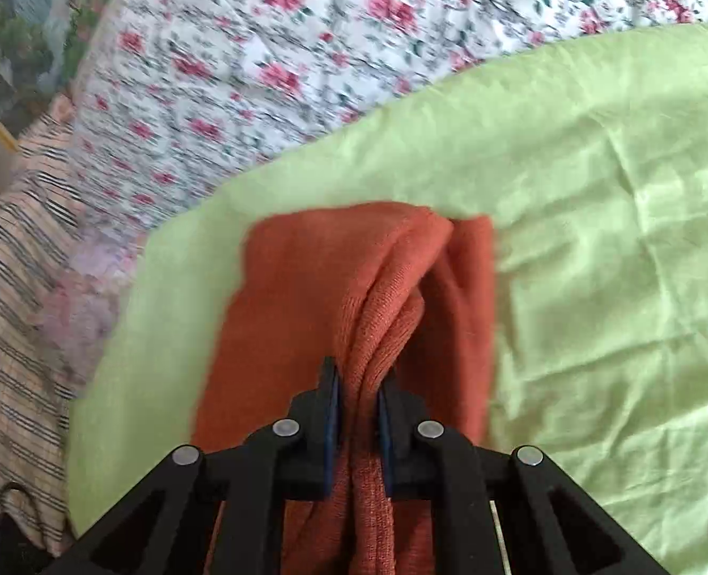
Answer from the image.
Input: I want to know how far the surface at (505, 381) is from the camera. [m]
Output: 0.146 meters
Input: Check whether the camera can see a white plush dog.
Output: no
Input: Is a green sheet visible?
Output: yes
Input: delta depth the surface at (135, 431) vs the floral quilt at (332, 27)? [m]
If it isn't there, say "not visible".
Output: 0.099 meters
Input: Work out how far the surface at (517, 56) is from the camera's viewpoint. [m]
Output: 0.206 meters
